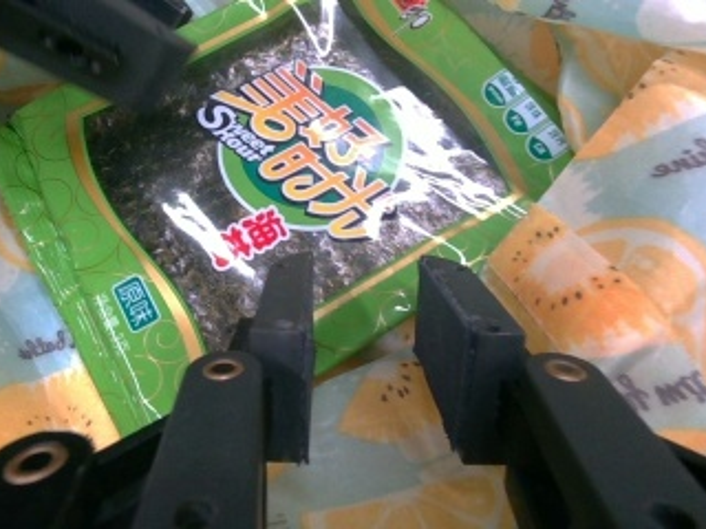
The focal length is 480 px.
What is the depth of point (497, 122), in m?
0.125
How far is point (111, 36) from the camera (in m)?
0.107
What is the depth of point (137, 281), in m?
0.115
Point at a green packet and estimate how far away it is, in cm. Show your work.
Pixel: (334, 131)
Edges: (52, 292), (514, 77)
Size in pixels = sqrt((514 - 52)^2 + (292 - 77)^2) = 510 px
Physical size: about 13.0 cm
Distance from the camera = focal length * physical size / size in pixels = 480 * 13.0 / 510 = 12.2 cm
